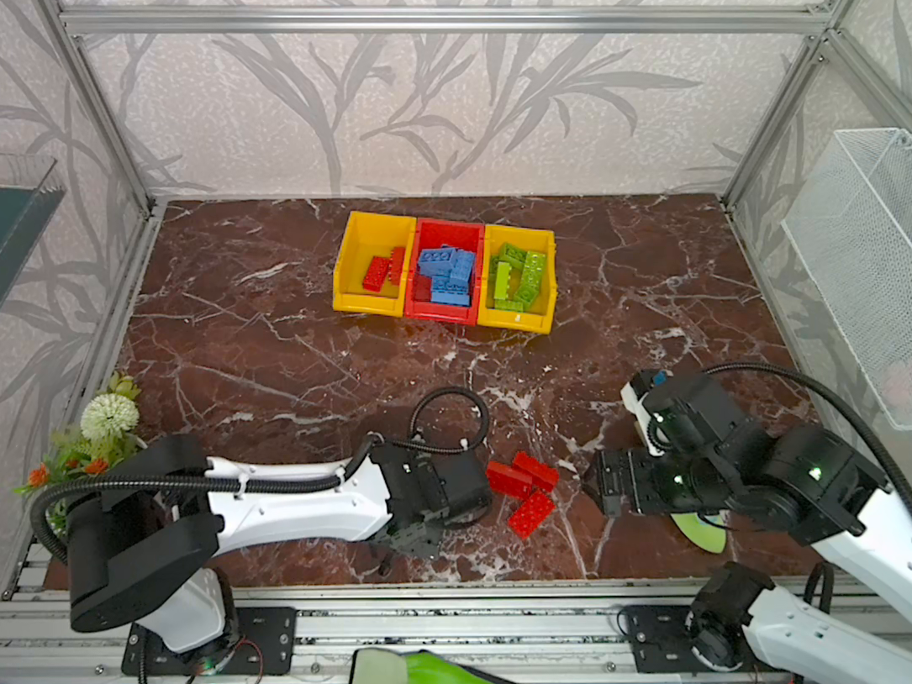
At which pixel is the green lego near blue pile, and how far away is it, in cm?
(533, 270), 109.0 cm
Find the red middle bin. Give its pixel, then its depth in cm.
(433, 232), 107.6 cm
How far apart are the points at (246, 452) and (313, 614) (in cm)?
24.0
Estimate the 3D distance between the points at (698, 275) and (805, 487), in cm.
69.8
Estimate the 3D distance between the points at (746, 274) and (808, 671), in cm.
68.8
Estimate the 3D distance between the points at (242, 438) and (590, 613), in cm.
53.1
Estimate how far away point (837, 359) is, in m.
0.673
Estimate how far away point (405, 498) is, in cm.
57.8
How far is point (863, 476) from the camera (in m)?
0.477
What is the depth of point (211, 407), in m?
0.951
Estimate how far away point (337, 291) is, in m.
1.035
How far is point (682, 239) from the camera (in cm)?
117.2
